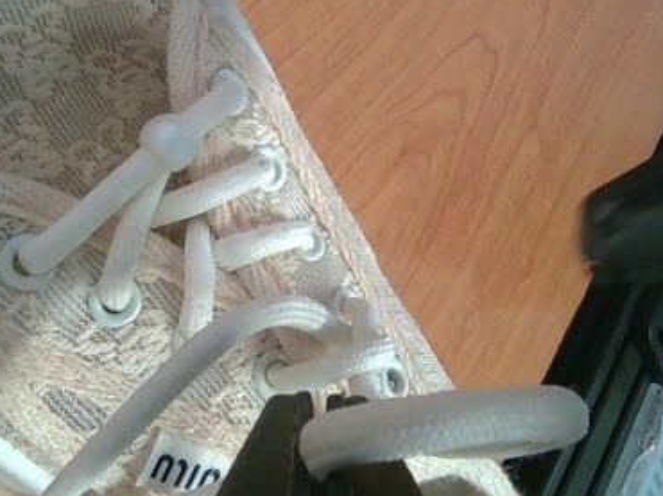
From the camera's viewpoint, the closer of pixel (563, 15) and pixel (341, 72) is pixel (341, 72).
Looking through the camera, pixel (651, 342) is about 0.38 meters away.
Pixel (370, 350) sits 0.12 meters from the camera.
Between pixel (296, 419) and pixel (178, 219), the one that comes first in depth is pixel (296, 419).
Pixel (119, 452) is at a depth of 0.10 meters.
